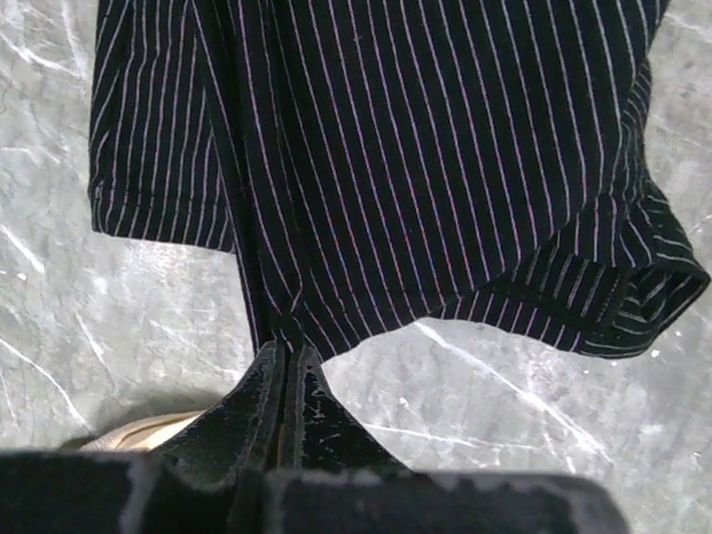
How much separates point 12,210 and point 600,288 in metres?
0.23

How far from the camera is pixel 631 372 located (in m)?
0.23

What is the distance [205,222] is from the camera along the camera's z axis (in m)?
0.22

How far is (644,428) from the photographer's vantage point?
0.24 metres

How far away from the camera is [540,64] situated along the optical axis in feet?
0.62

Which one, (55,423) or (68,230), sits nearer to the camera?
(68,230)

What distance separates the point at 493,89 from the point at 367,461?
0.15m

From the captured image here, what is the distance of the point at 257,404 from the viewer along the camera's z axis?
9.8 cm

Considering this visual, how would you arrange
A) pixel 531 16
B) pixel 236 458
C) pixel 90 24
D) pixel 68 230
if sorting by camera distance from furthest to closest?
pixel 68 230 > pixel 90 24 > pixel 531 16 > pixel 236 458

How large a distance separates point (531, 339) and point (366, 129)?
0.10 metres

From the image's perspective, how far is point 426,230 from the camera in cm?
20.8

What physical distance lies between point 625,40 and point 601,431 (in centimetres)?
15.0

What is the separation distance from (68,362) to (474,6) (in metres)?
0.22

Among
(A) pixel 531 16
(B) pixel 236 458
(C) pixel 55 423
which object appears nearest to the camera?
(B) pixel 236 458

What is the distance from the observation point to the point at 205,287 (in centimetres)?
23.4

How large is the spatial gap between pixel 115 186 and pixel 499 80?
143 mm

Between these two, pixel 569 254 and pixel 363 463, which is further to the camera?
pixel 569 254

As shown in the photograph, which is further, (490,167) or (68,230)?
(68,230)

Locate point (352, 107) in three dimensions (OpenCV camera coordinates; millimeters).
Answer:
(-2, -54, 201)

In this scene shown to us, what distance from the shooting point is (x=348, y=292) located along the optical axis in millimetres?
216

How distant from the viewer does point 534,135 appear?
19.3 cm

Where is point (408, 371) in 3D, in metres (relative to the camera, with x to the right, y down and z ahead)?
(0.021, 0.043, 0.239)

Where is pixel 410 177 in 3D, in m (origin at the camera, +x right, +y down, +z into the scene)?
(0.018, -0.031, 0.204)
